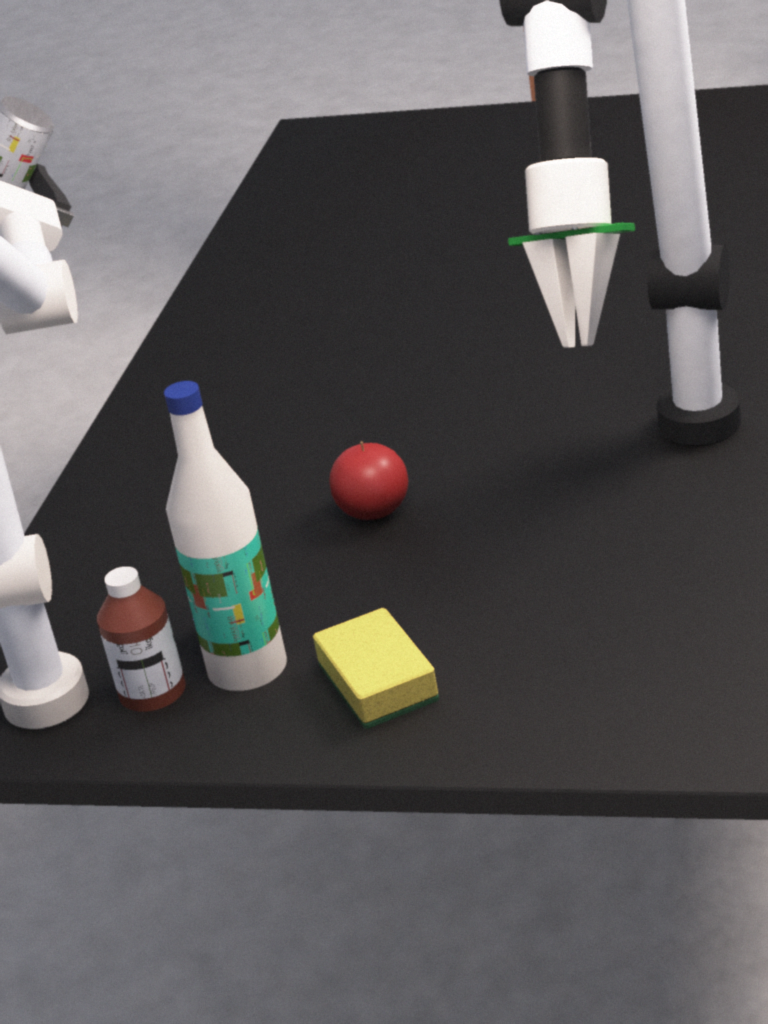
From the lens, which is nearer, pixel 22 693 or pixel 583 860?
pixel 22 693

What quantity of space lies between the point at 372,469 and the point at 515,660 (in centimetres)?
29.4

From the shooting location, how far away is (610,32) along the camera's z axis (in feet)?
16.87

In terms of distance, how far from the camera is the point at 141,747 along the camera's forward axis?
1.71 m

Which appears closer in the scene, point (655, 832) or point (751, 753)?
point (751, 753)

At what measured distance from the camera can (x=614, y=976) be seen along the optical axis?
2.32 metres

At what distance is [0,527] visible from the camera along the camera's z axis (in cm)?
166.9

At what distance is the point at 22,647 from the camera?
172.6cm

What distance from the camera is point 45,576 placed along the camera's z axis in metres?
1.72

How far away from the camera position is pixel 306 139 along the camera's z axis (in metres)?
2.91

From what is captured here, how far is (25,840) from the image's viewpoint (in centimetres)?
269.7

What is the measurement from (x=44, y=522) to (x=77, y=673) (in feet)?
1.13

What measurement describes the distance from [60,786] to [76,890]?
0.95m

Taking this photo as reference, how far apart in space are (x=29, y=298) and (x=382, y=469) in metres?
0.40

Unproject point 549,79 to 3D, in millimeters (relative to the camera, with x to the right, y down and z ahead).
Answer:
(129, -336, 1474)

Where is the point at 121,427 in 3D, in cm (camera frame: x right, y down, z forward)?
(-30.8, -9.9, 222.7)

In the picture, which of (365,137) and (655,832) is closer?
(655,832)
